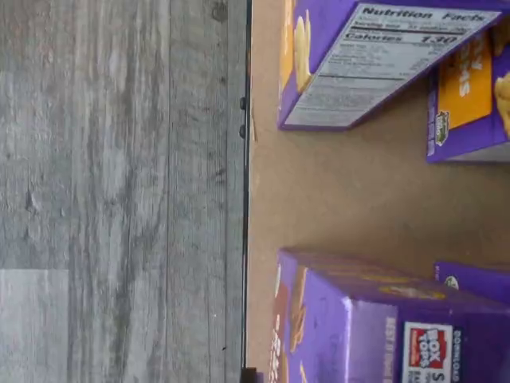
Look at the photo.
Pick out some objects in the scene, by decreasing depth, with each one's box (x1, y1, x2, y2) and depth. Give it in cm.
purple snack box: [427, 32, 510, 163], 27.6 cm
purple snack box: [435, 261, 510, 305], 25.9 cm
purple snack box: [277, 0, 510, 130], 17.8 cm

